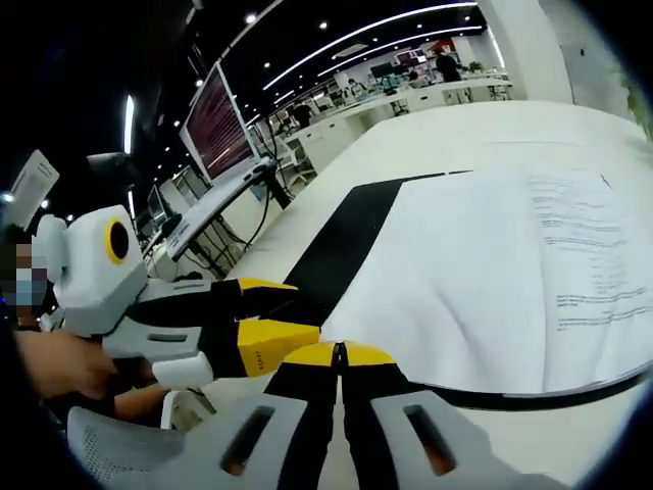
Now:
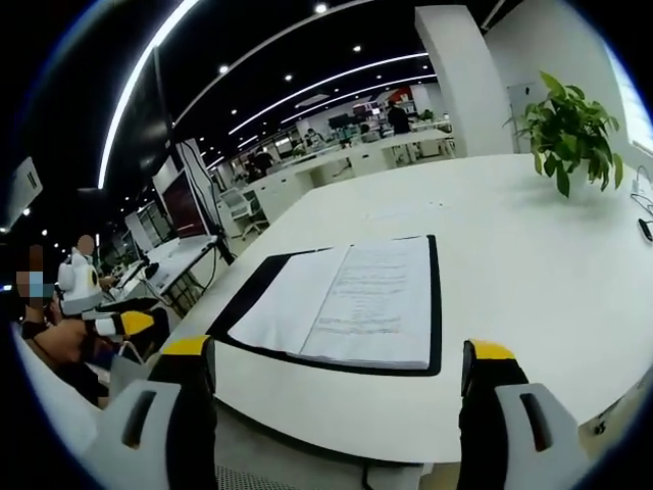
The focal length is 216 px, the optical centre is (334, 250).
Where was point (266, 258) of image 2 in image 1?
[354, 189]
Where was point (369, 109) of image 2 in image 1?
[415, 57]
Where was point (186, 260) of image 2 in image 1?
[218, 199]
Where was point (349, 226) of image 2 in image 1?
[477, 147]
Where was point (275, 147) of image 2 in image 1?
[314, 101]
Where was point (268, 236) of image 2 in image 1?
[342, 165]
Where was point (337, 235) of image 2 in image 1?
[467, 156]
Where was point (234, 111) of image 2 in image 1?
[267, 64]
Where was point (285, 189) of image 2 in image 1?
[333, 135]
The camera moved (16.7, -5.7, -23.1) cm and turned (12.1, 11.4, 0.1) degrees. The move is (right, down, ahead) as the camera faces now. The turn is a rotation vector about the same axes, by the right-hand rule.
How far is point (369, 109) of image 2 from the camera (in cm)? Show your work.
Same point in image 1: (415, 57)
Lens distortion: too large to triangulate
Estimated depth ≈ 428.2 cm
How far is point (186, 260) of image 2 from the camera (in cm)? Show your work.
Same point in image 1: (218, 199)
Lens distortion: too large to triangulate
Estimated depth ≈ 55.2 cm
